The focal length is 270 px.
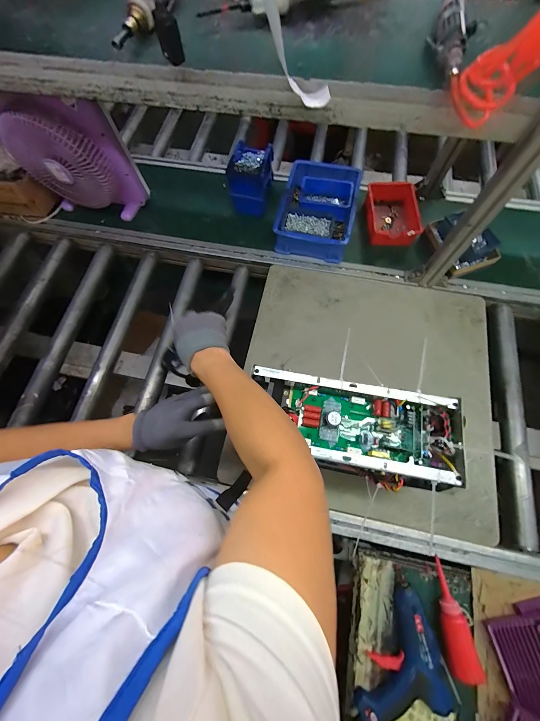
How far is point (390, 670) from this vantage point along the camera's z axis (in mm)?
464

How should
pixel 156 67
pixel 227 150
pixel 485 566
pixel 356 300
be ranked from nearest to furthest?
1. pixel 156 67
2. pixel 485 566
3. pixel 356 300
4. pixel 227 150

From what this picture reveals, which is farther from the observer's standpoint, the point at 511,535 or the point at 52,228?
the point at 52,228

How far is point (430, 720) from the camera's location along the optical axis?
0.45 metres

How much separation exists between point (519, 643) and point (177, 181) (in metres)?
1.42

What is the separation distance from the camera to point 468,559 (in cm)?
54.7

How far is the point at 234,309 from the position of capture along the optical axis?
80.6 centimetres

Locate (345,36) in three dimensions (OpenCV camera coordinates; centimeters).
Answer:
(13.7, -59.0, 49.8)

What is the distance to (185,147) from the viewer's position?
48.63 inches

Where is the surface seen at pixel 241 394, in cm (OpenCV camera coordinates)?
(-3.4, 4.0, 32.1)

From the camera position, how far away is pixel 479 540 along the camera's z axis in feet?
1.84

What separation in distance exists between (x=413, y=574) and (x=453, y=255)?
69.4cm

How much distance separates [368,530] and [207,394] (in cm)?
45.6

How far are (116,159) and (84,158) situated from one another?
7.6cm

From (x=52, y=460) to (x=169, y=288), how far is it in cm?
86.5

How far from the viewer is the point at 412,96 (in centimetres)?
44.0

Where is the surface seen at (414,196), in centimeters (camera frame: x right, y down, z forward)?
(44.5, -50.5, 84.2)

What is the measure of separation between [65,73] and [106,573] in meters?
0.78

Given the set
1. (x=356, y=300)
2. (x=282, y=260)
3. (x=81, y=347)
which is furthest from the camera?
(x=81, y=347)

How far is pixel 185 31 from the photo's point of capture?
0.52m

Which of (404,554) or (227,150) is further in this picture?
(227,150)

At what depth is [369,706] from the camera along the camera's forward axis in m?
0.45

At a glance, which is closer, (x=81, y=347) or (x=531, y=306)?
(x=531, y=306)
